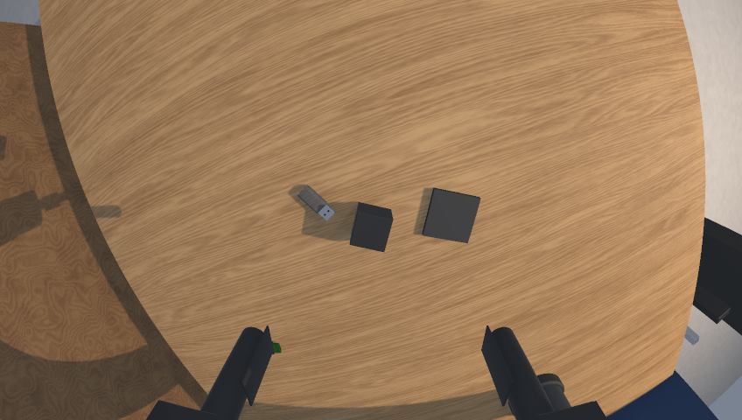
[request] What translation, sideways and vertical only, points the jaws at the plug seen at [316, 202]? No need to be exact.
[reply] 6 centimeters left and 0 centimeters up
[request] Tell me whether point [280, 243] is left or right of the end effector.
[reply] left
[request] Straight-line distance, gripper fingertips to the tile seen at [451, 215]? No need to be exact.
[reply] 21 centimeters
[request] The gripper must shift which way to line up with point [196, 173], left or right?
[reply] left
[request] In the robot's wrist image, does the tool tip move up or down to aim at point [384, 125]?
[reply] up
[request] Give the along-axis distance from the fingertip plane to the plug seen at [316, 202]. No need to be exact.
[reply] 19 centimeters
[request] from the fingertips, is the cube seen at [371, 227] under 9 centimeters away
Return a boolean.
[reply] false
